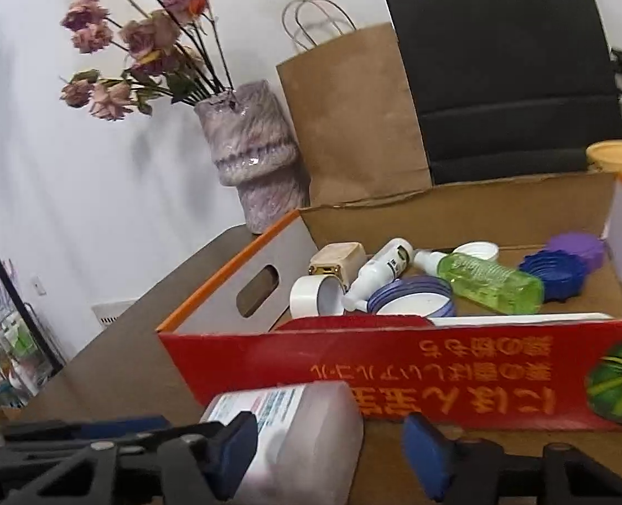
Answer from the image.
[request] Which of point (144, 237) or point (421, 300) is the shorter distance from the camera? Format: JSON
[reply] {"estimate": "point (421, 300)"}
[request] Which is nearest the camera out of point (301, 317) and point (507, 449)? Format: JSON
[reply] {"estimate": "point (507, 449)"}
[request] Give me the depth of point (473, 51). In cm, please. Format: JSON
[reply] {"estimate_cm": 42.1}
[request] Find the depth of point (50, 414). In cm, please. Format: JSON
[reply] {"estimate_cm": 36.5}
[request] How far does the camera sit from point (504, 75)? In cm, please. Format: JSON
[reply] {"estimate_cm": 41.5}
